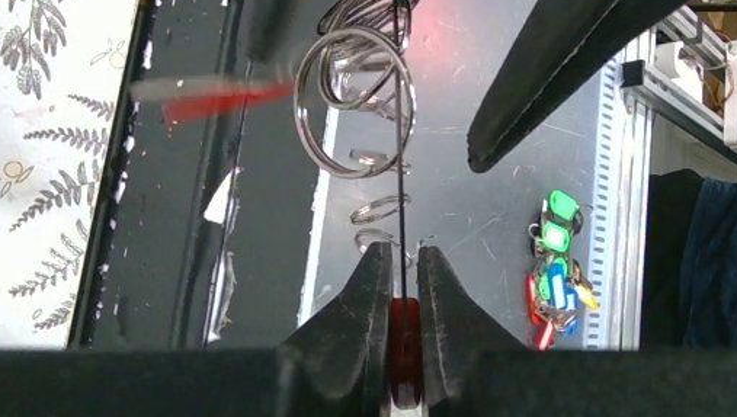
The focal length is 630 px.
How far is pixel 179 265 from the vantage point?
349 millimetres

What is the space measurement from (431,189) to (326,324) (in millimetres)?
385

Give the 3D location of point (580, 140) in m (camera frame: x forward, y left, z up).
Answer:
(0.614, -0.215, 0.069)

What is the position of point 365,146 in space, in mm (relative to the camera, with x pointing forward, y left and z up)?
(432, 1, 43)

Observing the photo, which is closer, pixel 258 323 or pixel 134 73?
pixel 134 73

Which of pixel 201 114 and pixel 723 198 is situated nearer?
pixel 201 114

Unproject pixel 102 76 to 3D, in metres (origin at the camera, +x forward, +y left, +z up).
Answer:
(0.323, 0.134, 0.067)

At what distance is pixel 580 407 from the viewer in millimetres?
32

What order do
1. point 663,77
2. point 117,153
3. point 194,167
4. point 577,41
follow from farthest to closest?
point 663,77
point 194,167
point 117,153
point 577,41

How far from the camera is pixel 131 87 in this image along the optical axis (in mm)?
333

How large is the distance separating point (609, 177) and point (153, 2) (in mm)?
493

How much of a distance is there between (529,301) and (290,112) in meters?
0.289

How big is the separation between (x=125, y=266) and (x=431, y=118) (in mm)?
244

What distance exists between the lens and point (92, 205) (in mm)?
321

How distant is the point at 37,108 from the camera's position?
0.304 m

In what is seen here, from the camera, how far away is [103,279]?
0.325 metres

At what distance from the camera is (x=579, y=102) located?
0.614m

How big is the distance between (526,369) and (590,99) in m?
0.647

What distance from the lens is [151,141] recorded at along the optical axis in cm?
33.9

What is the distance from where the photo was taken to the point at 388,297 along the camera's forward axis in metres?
0.111

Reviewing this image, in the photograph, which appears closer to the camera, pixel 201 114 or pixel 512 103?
pixel 512 103

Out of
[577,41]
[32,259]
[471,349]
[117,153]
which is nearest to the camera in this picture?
[471,349]

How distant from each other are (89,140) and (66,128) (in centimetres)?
1.2
